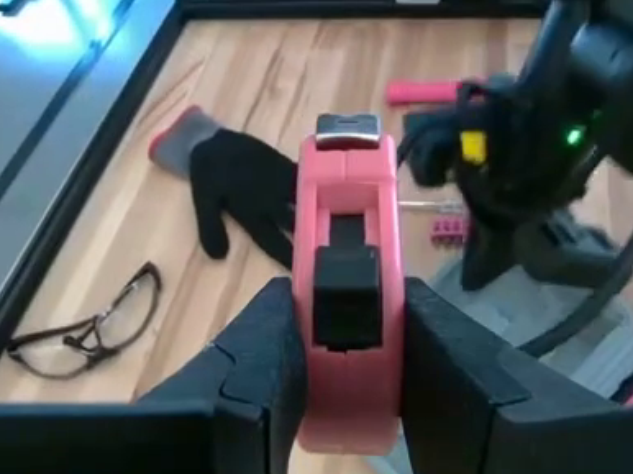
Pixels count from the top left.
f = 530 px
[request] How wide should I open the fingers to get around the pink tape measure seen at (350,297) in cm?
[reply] 1.9
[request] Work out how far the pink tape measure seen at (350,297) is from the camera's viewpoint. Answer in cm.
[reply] 9.0
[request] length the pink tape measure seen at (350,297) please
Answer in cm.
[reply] 6.8
